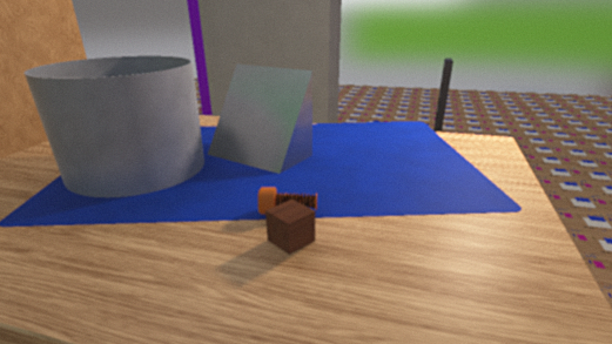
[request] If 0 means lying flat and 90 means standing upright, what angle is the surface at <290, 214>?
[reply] 1 deg
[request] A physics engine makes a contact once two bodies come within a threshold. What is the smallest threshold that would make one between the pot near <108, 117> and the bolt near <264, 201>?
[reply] 0.14 m
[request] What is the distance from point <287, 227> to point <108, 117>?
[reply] 0.25 m
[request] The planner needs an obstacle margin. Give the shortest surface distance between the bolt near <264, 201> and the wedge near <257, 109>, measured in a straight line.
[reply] 0.10 m
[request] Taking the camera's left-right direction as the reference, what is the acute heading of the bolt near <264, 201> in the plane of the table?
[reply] 2 deg
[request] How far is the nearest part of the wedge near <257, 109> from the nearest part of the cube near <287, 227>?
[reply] 0.15 m
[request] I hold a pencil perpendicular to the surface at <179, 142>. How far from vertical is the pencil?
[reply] 89 deg
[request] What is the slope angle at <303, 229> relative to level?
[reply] 90 deg
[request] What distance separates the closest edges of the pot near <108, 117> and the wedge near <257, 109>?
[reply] 0.01 m
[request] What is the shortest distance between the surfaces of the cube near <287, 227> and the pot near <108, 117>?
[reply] 0.19 m
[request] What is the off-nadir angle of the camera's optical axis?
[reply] 67 deg
